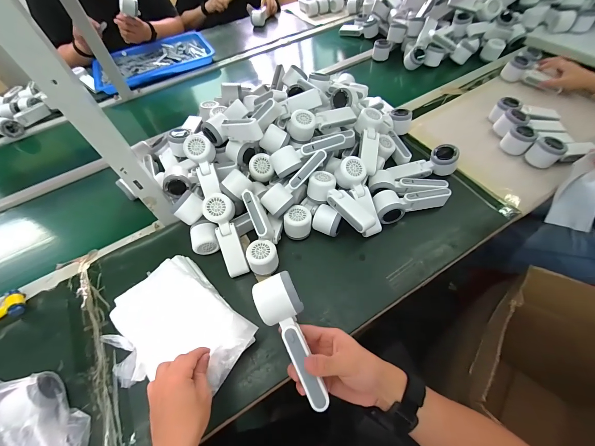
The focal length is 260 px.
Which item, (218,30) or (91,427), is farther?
(218,30)

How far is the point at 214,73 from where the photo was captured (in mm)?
1141

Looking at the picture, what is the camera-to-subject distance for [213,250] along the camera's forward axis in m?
0.545

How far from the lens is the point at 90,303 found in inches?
20.44

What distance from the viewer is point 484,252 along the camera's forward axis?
843mm

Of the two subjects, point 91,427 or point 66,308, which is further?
point 66,308

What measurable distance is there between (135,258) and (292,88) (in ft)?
1.730

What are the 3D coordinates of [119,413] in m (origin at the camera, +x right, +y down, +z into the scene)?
(-0.280, 0.300, 0.414)

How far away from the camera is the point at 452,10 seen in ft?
3.006

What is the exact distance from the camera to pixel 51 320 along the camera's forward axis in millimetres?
513

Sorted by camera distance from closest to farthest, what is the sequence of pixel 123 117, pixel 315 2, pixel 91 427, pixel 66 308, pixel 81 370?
pixel 91 427
pixel 81 370
pixel 66 308
pixel 123 117
pixel 315 2

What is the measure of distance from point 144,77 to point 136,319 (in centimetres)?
93.4

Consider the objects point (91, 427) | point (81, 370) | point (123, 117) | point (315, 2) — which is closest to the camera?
point (91, 427)

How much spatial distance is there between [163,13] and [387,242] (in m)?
1.490

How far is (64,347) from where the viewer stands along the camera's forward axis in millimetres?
481

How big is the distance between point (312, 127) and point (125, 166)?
37.9 cm

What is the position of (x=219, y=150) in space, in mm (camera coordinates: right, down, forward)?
(-181, -167, 606)

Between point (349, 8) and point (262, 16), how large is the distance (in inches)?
16.28

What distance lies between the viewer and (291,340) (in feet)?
1.063

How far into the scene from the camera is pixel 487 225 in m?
0.541

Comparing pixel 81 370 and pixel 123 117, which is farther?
pixel 123 117

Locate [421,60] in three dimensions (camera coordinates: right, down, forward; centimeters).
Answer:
(41.0, -53.7, 87.0)

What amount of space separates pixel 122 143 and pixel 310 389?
1.575 feet
